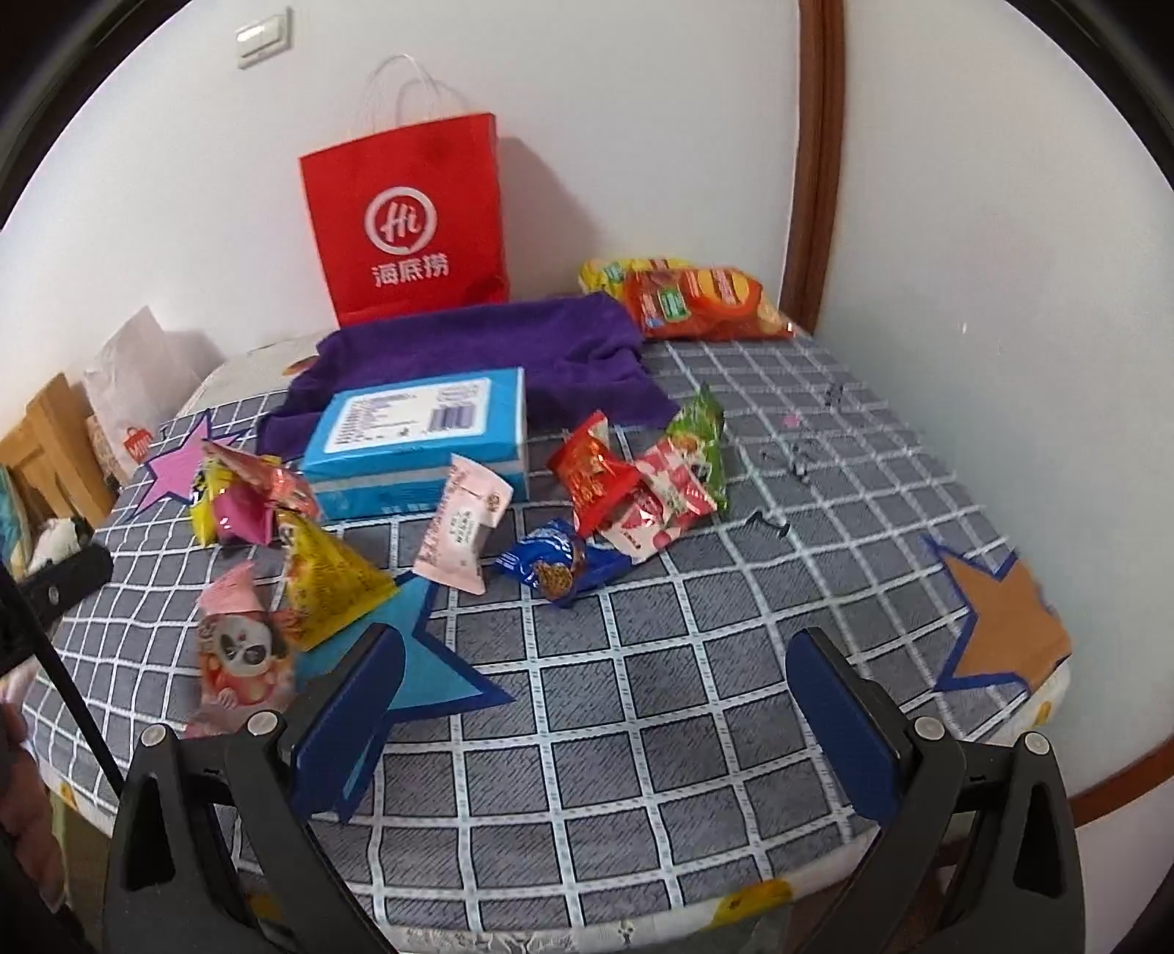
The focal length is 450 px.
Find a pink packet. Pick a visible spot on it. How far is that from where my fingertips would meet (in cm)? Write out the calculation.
Where the fingertips would meet: pixel (600, 624), depth ≈ 12.9 cm
Pink packet: pixel (475, 501), depth ≈ 25.4 cm
Forward = object depth − fingertip depth = 25.4 − 12.9 = 12.5 cm
Right of the fingertips ≈ -7.1 cm
Down from the fingertips ≈ -3.5 cm
Total distance = √(forward² + right² + down²) = √(12.5² + (-7.1)² + (-3.5)²) = 14.8 cm
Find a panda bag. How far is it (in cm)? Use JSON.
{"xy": [246, 643], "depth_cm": 16.8}
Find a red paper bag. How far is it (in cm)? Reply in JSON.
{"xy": [405, 207], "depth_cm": 39.7}
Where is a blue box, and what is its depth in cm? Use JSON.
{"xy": [381, 448], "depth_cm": 26.2}
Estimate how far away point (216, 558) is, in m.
0.261
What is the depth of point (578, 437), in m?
0.301
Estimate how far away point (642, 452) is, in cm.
34.2
